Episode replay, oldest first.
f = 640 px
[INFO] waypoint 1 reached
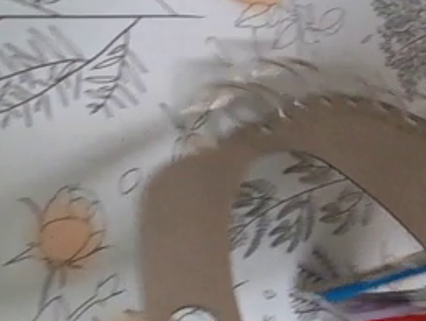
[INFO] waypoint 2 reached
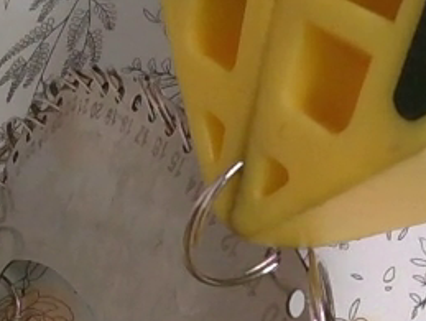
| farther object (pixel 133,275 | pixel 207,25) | pixel 133,275 |
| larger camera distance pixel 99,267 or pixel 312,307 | pixel 99,267 |
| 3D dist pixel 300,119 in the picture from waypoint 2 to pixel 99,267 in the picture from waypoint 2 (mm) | 91 |
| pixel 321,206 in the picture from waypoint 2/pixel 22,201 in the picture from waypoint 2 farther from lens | pixel 22,201 in the picture from waypoint 2 |
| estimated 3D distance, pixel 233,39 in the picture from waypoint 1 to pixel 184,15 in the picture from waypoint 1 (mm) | 19 |
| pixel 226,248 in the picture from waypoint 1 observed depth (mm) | 185 |
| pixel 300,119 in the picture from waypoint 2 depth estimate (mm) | 71 |
